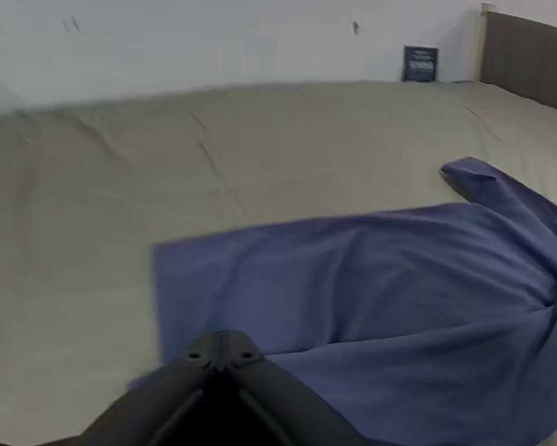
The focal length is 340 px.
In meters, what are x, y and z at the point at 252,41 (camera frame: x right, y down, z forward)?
(-0.069, -0.599, 0.997)

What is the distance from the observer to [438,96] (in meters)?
0.873

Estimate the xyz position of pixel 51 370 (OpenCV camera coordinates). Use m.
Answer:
(-0.187, 0.134, 0.227)

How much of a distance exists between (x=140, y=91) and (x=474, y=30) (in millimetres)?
1373

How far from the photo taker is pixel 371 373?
260 millimetres

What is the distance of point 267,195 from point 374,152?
0.778ft

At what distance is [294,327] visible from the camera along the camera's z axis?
0.963 ft

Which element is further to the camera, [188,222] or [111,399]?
[188,222]

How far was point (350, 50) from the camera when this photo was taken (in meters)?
1.091

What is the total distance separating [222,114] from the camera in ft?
2.191

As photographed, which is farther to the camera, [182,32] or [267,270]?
[182,32]

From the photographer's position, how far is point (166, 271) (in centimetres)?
33.0

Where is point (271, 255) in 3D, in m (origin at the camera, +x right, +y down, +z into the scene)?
(-0.007, 0.034, 0.354)

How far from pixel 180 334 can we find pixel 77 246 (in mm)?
175

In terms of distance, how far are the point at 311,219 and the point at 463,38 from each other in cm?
129.8

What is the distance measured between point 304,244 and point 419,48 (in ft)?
3.841

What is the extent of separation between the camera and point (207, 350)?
9.7 centimetres

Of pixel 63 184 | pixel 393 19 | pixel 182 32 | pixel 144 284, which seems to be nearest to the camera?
pixel 144 284

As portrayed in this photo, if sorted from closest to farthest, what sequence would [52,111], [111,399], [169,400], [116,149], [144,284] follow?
[169,400] → [111,399] → [144,284] → [116,149] → [52,111]

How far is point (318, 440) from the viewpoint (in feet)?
0.200

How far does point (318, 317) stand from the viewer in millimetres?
303

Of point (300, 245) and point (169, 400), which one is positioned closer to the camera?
point (169, 400)

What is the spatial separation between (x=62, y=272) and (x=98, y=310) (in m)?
0.072
